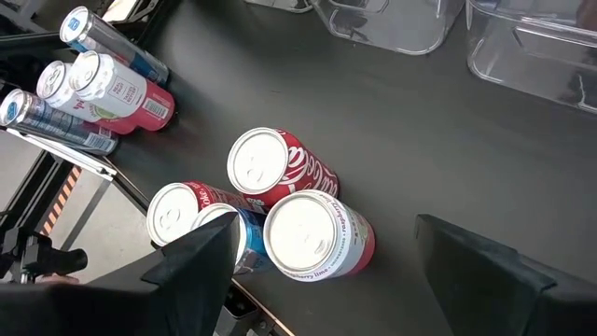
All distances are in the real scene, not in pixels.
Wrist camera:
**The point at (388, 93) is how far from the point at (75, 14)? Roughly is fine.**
41 centimetres

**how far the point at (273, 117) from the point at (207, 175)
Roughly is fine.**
12 centimetres

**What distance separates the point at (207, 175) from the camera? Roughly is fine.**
41 centimetres

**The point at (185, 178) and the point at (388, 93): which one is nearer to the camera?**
the point at (388, 93)

